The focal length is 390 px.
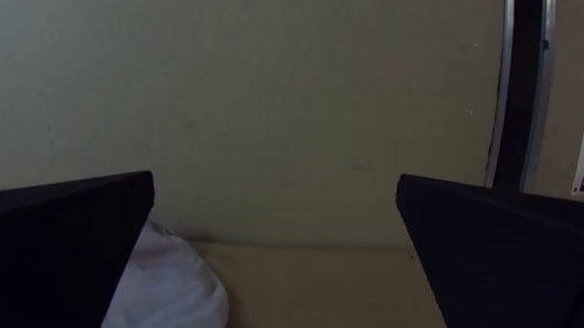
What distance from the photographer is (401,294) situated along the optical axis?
0.50 m

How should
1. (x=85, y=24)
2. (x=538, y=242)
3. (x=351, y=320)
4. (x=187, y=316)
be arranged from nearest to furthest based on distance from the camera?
(x=538, y=242) → (x=187, y=316) → (x=351, y=320) → (x=85, y=24)

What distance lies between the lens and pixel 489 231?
0.07 meters

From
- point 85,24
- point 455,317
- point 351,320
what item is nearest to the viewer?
point 455,317

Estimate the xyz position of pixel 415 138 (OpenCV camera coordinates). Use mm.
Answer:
(193, -35, 587)

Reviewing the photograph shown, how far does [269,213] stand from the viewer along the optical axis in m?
0.61

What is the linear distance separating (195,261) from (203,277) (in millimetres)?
36

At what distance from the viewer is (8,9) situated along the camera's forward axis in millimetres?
501

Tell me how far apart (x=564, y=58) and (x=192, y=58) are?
628mm

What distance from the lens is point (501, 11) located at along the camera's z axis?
0.54 meters

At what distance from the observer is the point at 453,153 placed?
59.7 cm

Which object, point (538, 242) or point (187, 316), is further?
point (187, 316)

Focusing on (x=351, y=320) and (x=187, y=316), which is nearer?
(x=187, y=316)

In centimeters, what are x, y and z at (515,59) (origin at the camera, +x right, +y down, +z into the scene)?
(37.3, -15.5, 55.2)

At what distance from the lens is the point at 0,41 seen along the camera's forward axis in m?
0.52

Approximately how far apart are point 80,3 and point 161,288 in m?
0.44

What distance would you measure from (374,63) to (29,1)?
0.58 metres

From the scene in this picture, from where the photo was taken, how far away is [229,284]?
493 mm

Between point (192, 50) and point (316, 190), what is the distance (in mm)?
282

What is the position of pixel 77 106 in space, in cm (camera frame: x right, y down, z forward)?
(-34.4, -7.9, 55.3)

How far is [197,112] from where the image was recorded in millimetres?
562

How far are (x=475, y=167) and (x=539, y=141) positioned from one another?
0.13 meters

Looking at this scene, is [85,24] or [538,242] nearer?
[538,242]
